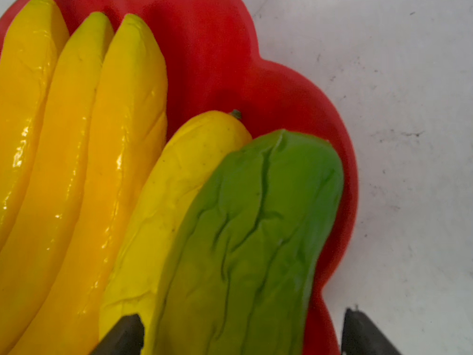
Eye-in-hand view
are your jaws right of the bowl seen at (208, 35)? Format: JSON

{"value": true}

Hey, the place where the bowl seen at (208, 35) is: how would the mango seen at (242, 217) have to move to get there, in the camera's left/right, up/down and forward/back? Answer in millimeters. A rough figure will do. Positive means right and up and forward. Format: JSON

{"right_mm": -16, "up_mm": 70, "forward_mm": 66}

